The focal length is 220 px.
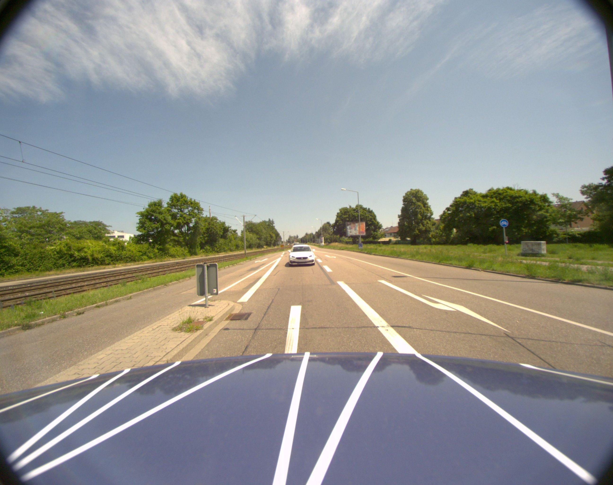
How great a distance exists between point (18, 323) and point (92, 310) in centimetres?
130

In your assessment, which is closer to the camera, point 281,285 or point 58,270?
point 281,285

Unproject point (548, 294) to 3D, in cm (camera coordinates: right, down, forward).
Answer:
(706, 145, 632)

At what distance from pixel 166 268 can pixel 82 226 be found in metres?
81.8

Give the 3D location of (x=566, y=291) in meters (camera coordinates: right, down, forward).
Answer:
(8.03, 1.43, 6.68)

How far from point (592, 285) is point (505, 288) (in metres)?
2.39

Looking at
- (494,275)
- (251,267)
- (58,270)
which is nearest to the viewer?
(494,275)

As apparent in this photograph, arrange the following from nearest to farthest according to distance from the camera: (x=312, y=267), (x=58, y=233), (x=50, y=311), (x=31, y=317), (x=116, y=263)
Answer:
(x=31, y=317) → (x=50, y=311) → (x=312, y=267) → (x=116, y=263) → (x=58, y=233)

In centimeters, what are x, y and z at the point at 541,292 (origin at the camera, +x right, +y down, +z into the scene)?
(710, 145, 654)

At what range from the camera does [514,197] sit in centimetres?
3442

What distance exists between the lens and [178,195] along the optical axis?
38.3m

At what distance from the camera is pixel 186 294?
807cm

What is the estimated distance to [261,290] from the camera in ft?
26.2

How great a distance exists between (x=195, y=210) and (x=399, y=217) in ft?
158

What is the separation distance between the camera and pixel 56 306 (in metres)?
6.64

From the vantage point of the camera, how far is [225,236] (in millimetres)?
56021

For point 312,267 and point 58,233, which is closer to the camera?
point 312,267

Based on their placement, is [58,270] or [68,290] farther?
[58,270]

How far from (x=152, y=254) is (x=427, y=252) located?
34.8 meters

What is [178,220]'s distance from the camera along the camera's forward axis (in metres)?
36.3

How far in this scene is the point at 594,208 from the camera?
29.0 meters

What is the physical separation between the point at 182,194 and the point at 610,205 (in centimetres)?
6276

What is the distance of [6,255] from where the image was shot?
634 inches
